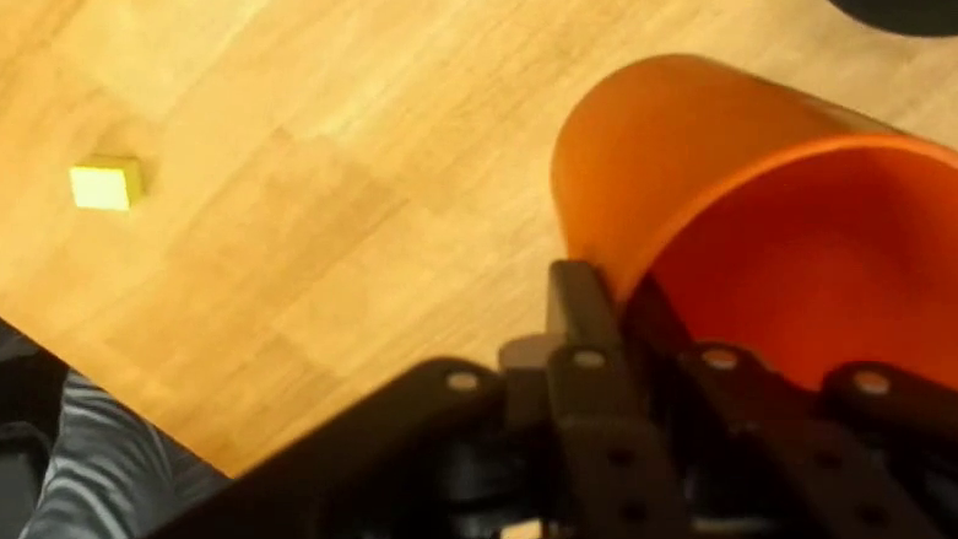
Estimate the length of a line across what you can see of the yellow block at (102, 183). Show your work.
Actual span ≈ 4.3 cm
Opposite edges: (70, 183), (141, 183)
Apparent span = 141 − 70 = 71 px
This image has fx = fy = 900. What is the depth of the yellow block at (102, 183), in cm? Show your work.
Distance from the camera = focal length × actual span ÷ apparent span = 900 × 4.3 ÷ 71 = 54.5 cm
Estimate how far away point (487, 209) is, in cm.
59.8
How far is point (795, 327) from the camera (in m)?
0.205
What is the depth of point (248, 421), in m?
0.709
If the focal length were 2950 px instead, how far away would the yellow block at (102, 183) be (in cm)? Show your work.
Distance from the camera = focal length × actual span ÷ apparent span = 2950 × 4.3 ÷ 71 = 178.7 cm
